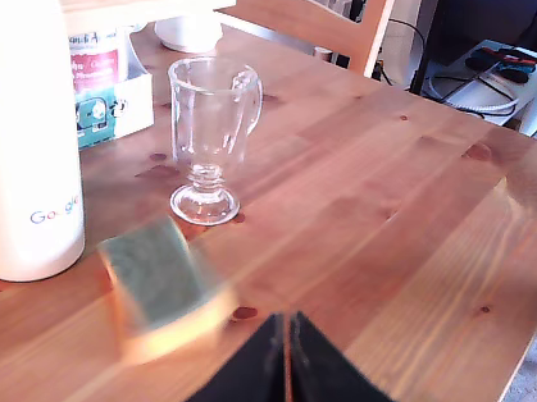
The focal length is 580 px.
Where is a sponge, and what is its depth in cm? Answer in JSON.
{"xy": [159, 275], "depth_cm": 36.4}
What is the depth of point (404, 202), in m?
0.518
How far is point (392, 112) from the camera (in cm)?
67.8
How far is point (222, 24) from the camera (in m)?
0.850
